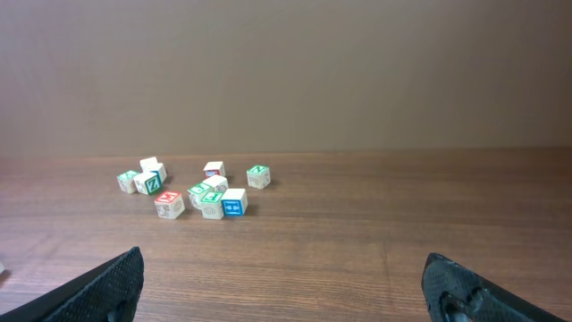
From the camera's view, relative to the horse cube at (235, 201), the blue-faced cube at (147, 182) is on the left.
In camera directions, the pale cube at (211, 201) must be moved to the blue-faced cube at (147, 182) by 5.2 inches to the left, 0.9 inches up and 3.3 inches forward.
